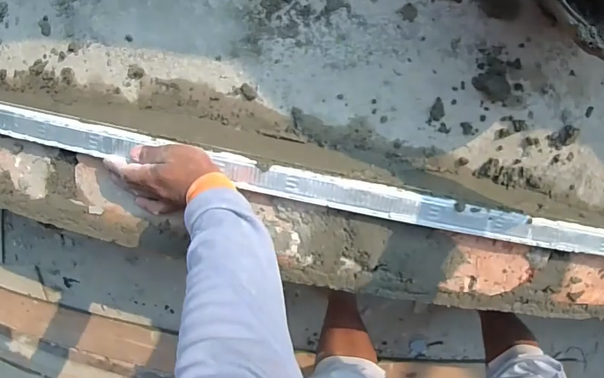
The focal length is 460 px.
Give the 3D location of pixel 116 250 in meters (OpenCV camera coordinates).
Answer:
(-0.477, 0.154, 1.082)

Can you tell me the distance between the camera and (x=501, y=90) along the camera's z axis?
0.545m

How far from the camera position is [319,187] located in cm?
51.9

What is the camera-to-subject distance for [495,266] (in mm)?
564

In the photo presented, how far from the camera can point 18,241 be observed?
1.104 metres

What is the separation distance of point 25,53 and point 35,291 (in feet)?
2.628

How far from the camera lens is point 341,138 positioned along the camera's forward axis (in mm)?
594

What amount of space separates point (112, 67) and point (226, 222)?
31.4 cm

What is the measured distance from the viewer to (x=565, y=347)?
3.639 feet

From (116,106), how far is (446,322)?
90.7 cm

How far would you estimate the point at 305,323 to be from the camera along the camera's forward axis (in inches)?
43.69

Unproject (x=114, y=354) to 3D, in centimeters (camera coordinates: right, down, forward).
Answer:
(-56.8, 47.7, 120.0)

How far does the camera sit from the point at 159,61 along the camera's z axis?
578mm

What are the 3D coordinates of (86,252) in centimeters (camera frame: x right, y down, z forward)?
(-57.4, 16.5, 109.2)

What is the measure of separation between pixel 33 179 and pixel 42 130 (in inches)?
3.73

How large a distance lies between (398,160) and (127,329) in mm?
950

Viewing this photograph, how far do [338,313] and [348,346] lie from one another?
0.271 feet

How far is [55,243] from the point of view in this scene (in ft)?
3.595
